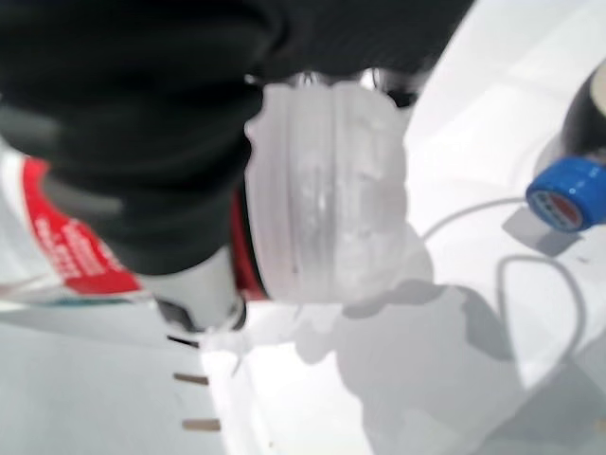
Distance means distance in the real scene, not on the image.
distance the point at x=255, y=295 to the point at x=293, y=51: 7.0 cm
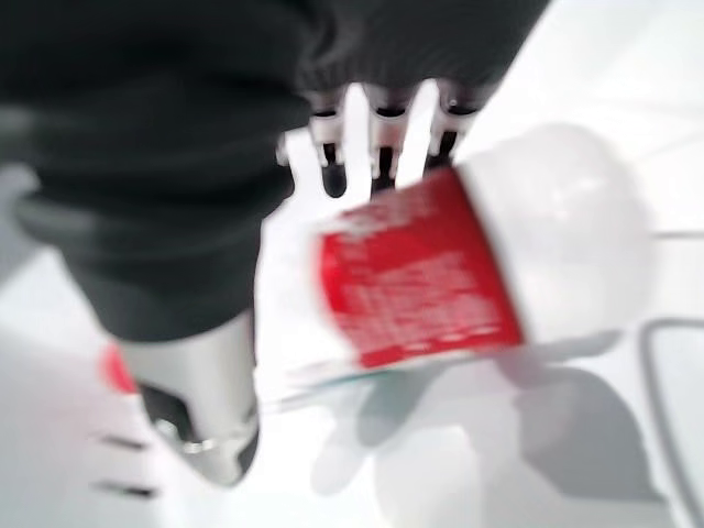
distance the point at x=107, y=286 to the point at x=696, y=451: 21.1 cm
